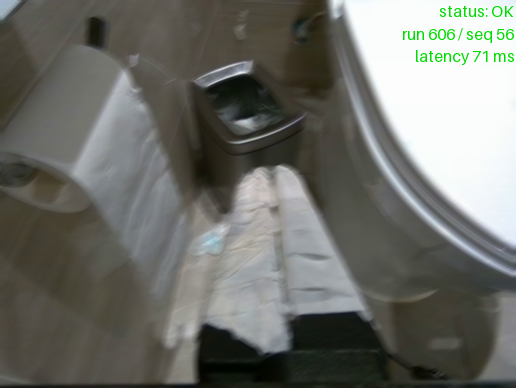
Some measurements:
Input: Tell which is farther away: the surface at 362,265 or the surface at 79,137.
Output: the surface at 362,265
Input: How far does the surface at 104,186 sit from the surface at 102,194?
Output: 0.5 cm
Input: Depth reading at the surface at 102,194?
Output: 21.8 cm
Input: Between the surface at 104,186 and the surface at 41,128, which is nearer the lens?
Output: the surface at 41,128
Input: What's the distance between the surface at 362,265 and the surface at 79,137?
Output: 69.3 cm
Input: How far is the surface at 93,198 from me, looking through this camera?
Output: 20.8 cm
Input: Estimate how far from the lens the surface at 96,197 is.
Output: 21.0 cm
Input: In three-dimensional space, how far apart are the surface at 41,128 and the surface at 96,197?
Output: 4.9 cm
